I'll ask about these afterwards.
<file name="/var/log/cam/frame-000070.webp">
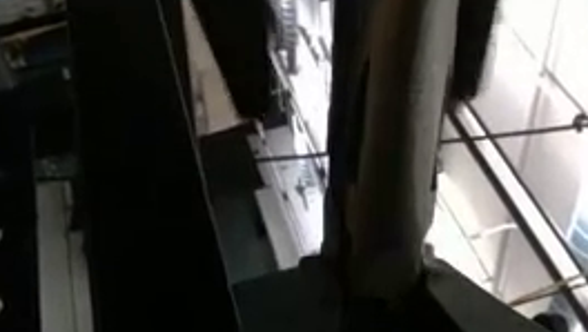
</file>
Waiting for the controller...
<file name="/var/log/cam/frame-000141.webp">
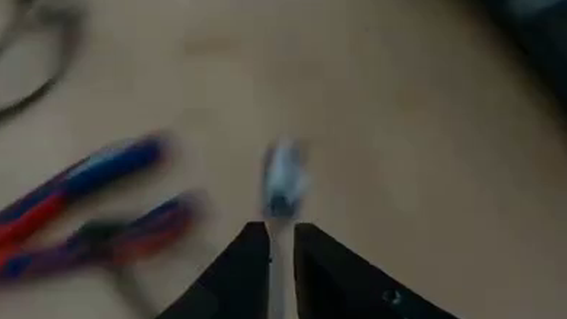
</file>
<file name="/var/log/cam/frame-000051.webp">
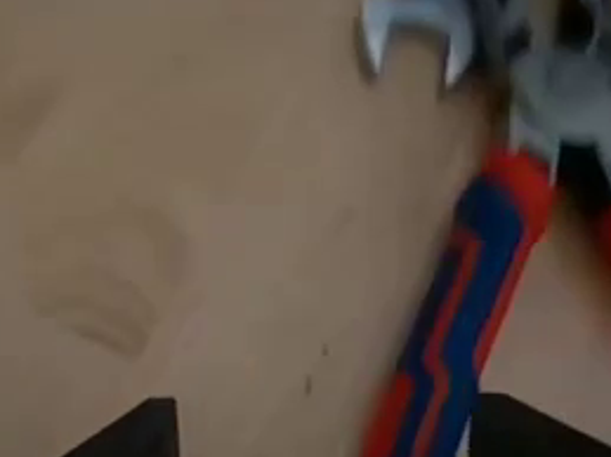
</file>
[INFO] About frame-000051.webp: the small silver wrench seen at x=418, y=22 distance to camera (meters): 0.195
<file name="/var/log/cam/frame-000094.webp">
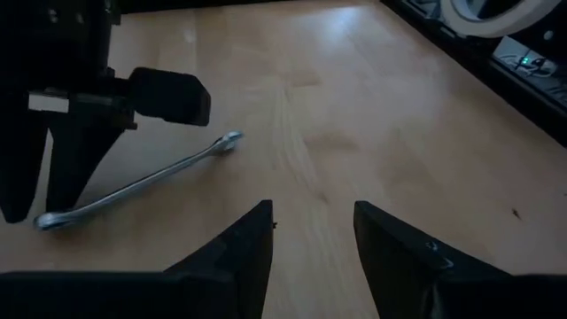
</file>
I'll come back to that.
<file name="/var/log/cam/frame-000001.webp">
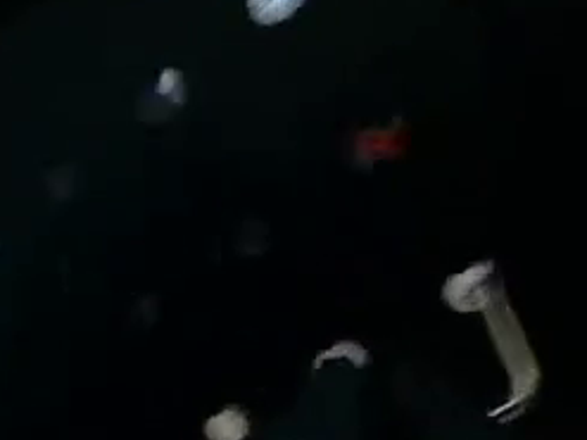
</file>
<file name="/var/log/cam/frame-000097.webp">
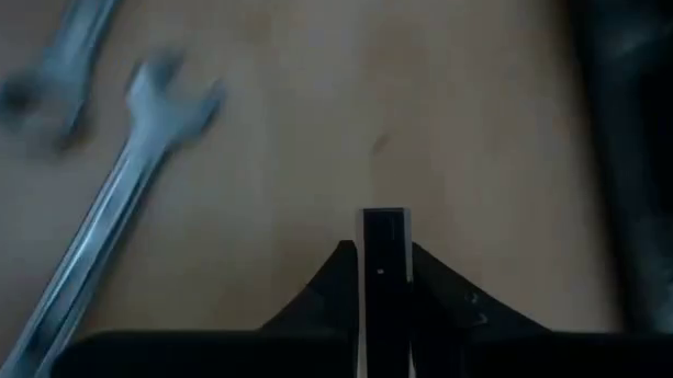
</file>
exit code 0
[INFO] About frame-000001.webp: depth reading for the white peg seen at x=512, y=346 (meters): 0.133
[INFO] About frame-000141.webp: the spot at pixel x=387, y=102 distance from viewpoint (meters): 0.315
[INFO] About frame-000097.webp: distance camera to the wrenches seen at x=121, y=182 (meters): 0.116
